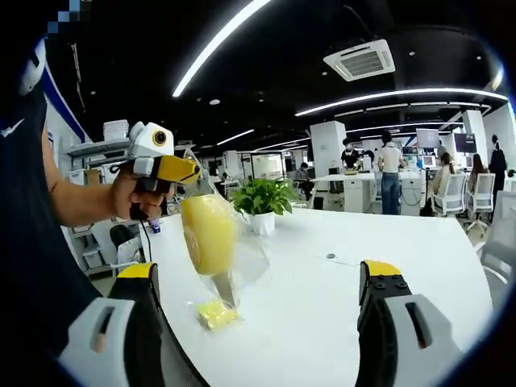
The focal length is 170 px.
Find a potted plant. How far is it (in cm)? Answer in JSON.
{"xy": [262, 197], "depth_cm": 88.6}
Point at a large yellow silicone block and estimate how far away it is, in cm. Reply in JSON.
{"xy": [208, 218], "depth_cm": 14.2}
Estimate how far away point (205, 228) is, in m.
0.140
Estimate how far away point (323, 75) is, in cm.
233.9
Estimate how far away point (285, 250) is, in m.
0.727
